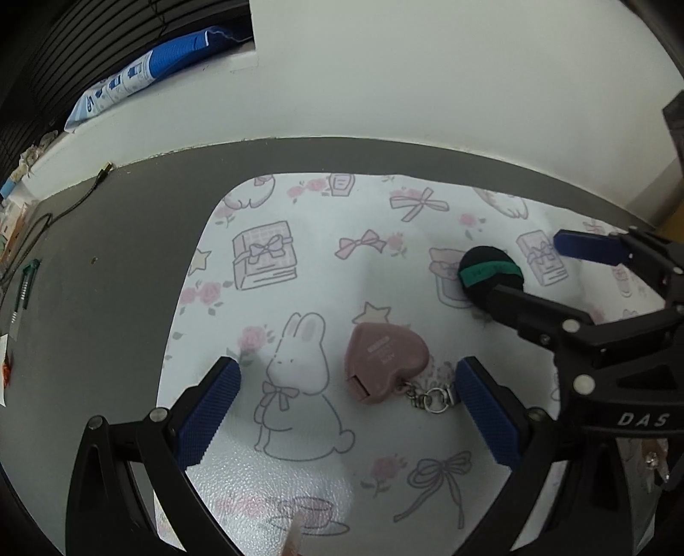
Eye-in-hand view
Do you know how wide the pink heart is? Answer: 34 mm
Estimate, in the real 3D scene, the distance from the pink heart at (384, 363) to the mat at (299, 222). Answer: My estimate is 99 mm.
Estimate how far from the lens the mat is. Answer: It's roughly 155 mm from the lens.
